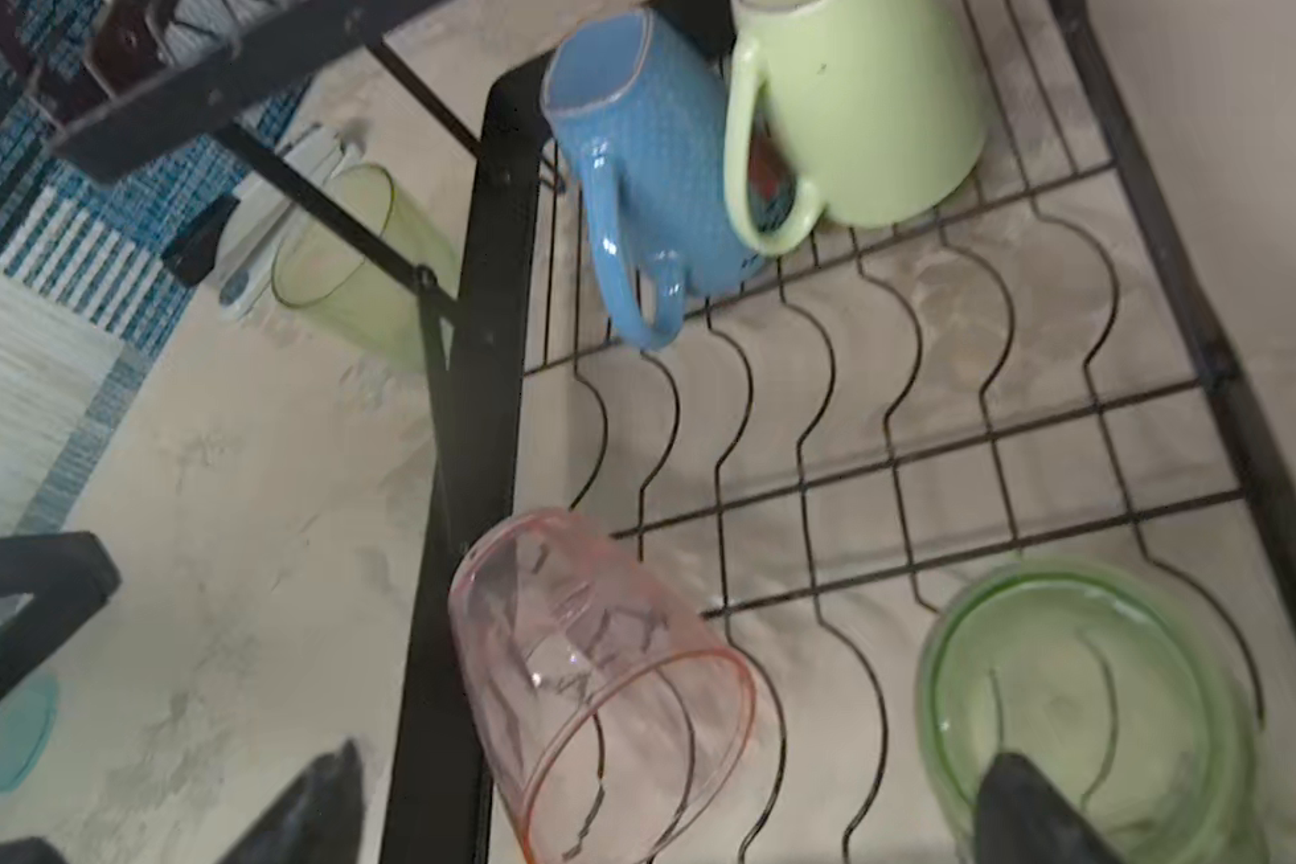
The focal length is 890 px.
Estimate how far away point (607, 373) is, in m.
0.430
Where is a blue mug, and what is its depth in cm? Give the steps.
Position in the image: (634, 99)
Opposite edges: (608, 19), (695, 295)
Span in pixels = sqrt((695 - 608)**2 + (295 - 19)**2) = 289 px
Physical span ~ 11.5 cm
Distance = focal length * physical span / span in pixels = 890 * 11.5 / 289 = 35.4 cm
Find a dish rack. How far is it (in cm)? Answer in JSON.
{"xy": [968, 392], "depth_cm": 33.9}
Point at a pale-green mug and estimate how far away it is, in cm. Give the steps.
Position in the image: (854, 61)
Opposite edges: (728, 97), (962, 30)
Span in pixels = sqrt((962 - 728)**2 + (97 - 30)**2) = 243 px
Physical span ~ 9.3 cm
Distance = focal length * physical span / span in pixels = 890 * 9.3 / 243 = 34.1 cm
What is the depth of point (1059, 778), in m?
0.188
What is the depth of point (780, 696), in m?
0.325
